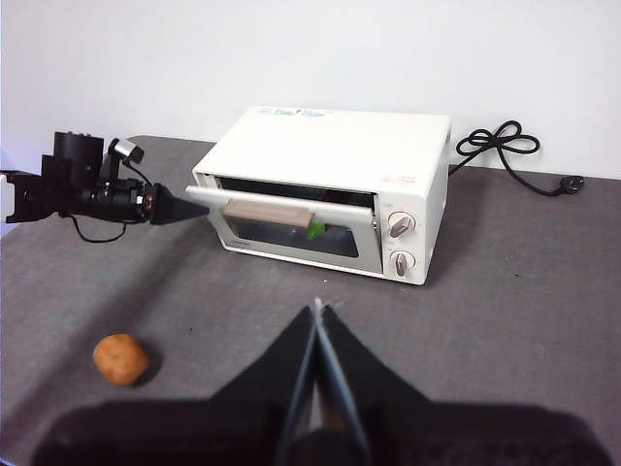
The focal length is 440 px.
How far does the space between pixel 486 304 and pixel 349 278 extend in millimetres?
217

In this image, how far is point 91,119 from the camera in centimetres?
124.4

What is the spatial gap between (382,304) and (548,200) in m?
0.389

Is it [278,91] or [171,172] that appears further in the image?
[171,172]

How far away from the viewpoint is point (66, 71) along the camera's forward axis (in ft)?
3.767

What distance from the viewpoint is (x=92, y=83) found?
1147mm

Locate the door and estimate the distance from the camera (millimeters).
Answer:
(282,208), 636 millimeters

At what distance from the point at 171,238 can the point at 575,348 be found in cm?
71.4

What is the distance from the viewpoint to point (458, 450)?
0.053 meters

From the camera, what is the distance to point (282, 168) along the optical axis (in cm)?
64.3

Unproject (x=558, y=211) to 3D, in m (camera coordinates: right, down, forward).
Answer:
(0.432, -0.037, 0.791)

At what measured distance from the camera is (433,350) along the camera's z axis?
2.034ft

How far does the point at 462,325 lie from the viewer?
64.5cm

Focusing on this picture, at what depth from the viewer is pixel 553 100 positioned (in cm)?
77.7

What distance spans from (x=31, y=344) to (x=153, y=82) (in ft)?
2.161

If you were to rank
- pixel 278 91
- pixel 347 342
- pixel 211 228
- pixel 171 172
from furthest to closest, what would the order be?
pixel 171 172 > pixel 278 91 > pixel 211 228 > pixel 347 342

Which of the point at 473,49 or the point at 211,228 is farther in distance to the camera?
the point at 211,228

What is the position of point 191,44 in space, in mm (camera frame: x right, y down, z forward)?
(-278, -411, 962)
